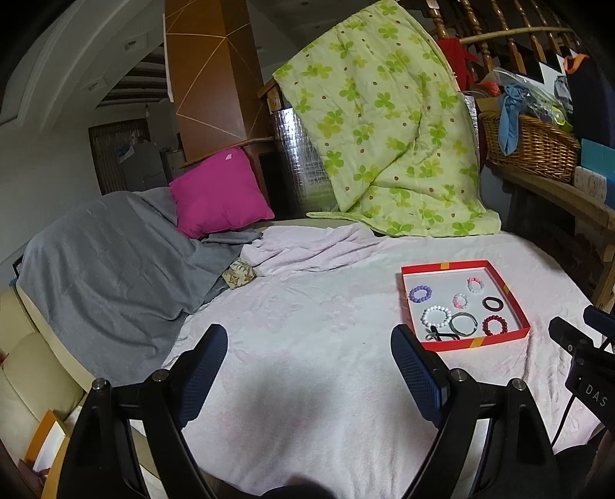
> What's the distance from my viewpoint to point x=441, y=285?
Roughly 20.1 in.
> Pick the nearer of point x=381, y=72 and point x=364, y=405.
Point x=364, y=405.
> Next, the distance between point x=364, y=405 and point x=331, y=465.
Roughly 4.4 in.
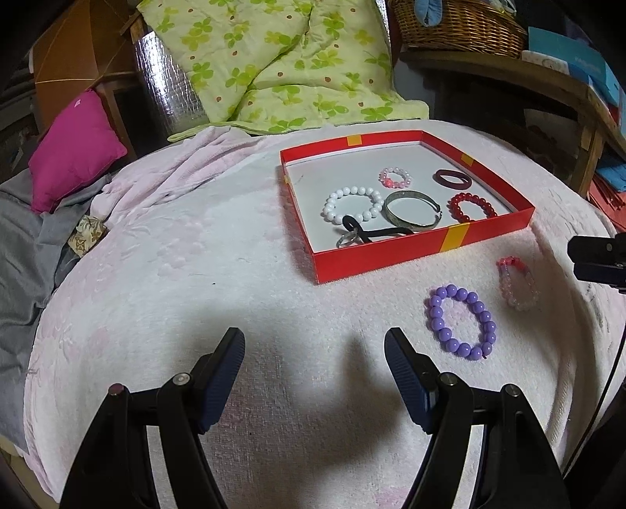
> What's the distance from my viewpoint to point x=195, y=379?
Roughly 2.9 in.
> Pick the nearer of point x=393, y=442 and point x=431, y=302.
Point x=393, y=442.
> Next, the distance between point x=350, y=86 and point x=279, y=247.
Roughly 27.9 in.
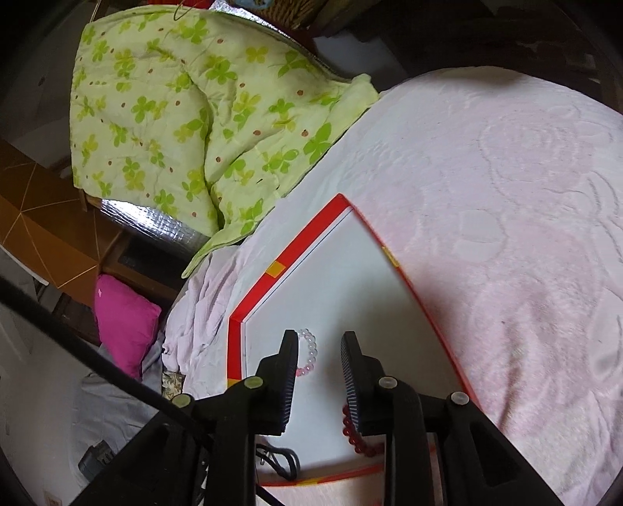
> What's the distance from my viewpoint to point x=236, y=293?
Roughly 20.0 in.
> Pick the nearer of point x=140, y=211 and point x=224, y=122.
Point x=224, y=122.
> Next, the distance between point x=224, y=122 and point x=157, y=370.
Roughly 33.9 in.
